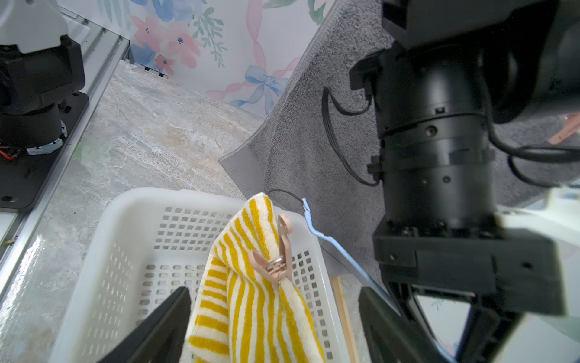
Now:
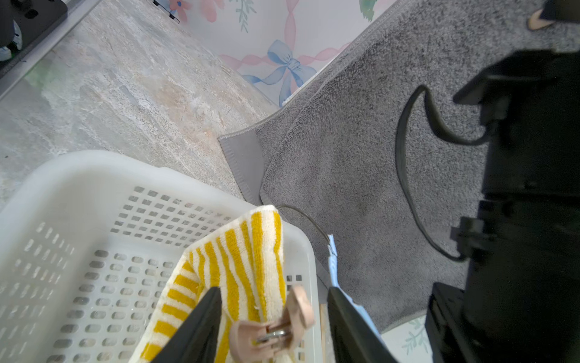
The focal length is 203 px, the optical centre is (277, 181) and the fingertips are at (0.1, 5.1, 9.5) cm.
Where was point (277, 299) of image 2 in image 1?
[275, 248]
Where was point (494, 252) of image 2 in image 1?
[386, 170]
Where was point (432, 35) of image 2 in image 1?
[356, 36]
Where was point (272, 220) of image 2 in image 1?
[263, 202]
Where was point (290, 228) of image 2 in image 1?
[291, 214]
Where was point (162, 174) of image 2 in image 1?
[182, 194]
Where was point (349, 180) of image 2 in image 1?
[333, 164]
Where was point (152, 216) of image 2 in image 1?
[181, 229]
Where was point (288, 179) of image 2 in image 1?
[282, 177]
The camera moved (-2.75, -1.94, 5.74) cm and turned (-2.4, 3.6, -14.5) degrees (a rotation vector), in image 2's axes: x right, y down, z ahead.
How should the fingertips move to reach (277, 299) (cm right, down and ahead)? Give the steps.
Same point in image 1: (275, 248)
Lens distortion: small
Without the rotation = (275, 248) rotated by (2.4, -3.6, 14.5) degrees = (247, 235)
Disparity in y = 235 - 299 = -64 px
Pixels from centre = 235 - 181 = 54 px
Depth = (focal length * move down - pixels from centre * move ahead) / disparity = (203 * (-1.94) - 54 * 5.74) / (-64) = (-393.82 - 309.96) / (-64) = -703.78 / (-64) = 11.0 cm
Right of the camera: about 0.0 cm
Down from the camera: about 6.0 cm
From the fingertips = (right, down, depth) - fingertips = (0.0, 6.0, 11.0) - (0.1, 5.1, 9.5) = (-0.1, 0.9, 1.5) cm
Would the fingertips close on that exact spot? maybe
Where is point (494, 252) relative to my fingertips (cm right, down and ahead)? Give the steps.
Same point in image 1: (386, 170)
Lens distortion: small
Without the rotation = (386, 170) rotated by (2.4, -3.6, 14.5) degrees = (371, 187)
Disparity in x = 371 - 494 = -123 px
Pixels from centre = 371 - 277 = 94 px
Depth = (focal length * move right - pixels from centre * move ahead) / disparity = (203 * (-2.75) - 94 * 5.74) / (-123) = (-558.25 - 539.56) / (-123) = -1097.81 / (-123) = 8.9 cm
Right of the camera: about 9.6 cm
Down from the camera: about 2.9 cm
From the fingertips = (right, down, depth) - fingertips = (9.6, 2.9, 8.9) - (0.1, 5.1, 9.5) = (9.5, -2.2, -0.6) cm
Would the fingertips close on that exact spot? no
